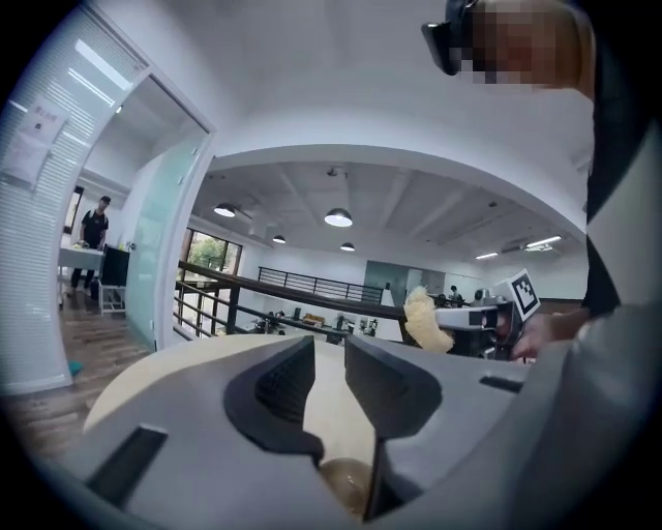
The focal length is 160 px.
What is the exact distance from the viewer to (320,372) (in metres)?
0.503

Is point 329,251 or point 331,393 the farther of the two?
point 329,251

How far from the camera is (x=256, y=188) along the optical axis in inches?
125.71

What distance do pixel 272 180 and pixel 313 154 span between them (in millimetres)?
2314

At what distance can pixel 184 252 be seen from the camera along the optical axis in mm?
2895

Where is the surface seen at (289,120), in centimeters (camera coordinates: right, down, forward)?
(-34.3, -123.0, 105.4)

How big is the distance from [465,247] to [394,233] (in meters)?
2.886

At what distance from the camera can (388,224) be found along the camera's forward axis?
4.305m

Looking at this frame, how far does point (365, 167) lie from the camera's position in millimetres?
2369

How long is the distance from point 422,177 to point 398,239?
279.2 cm

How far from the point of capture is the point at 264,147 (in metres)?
1.041

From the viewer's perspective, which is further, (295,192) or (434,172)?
(295,192)

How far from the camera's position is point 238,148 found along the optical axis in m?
1.097

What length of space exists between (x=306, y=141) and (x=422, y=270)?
5255 millimetres

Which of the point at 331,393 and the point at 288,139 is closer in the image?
the point at 331,393

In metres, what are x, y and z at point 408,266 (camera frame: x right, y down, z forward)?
(2.654, 0.150, 4.876)

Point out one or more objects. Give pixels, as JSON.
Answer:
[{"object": "bowl", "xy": [347, 484]}, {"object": "scrubber", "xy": [424, 319]}]

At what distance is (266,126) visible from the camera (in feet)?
3.570
